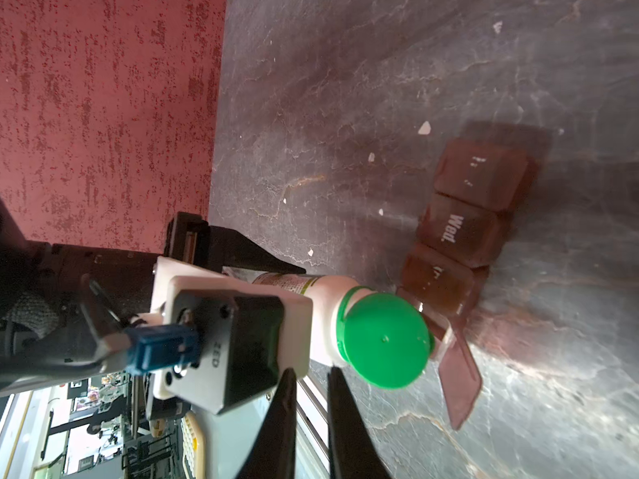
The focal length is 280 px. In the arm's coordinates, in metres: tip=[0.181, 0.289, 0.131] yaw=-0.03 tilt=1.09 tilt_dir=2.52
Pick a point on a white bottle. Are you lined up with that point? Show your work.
White bottle: at (371, 333)
Where the gripper would land if it went straight down: (304, 385)
Gap right in the image ~ -0.012 m (measured in the arm's xy plane; from this camera angle, the point appears right of the landing spot)
Gap up in the image ~ 0.007 m
Image right, in the arm's axes = (cos(yaw), sin(yaw)) = (cos(-0.03), sin(-0.03)) = (1.000, -0.030)
Image up, in the arm's axes = (-sin(yaw), cos(yaw)) = (0.030, 1.000)
Move = gap right * image right + gap up * image up = -0.012 * (1.000, -0.030) + 0.007 * (0.030, 1.000) = (-0.012, 0.007) m
New position = tip + move = (0.181, 0.289) + (-0.012, 0.007) = (0.169, 0.296) m
Distance to move = sqrt((-0.012)**2 + 0.007**2) = 0.014 m
Lined up (within 0.02 m)? 0.014 < 0.02, so yes
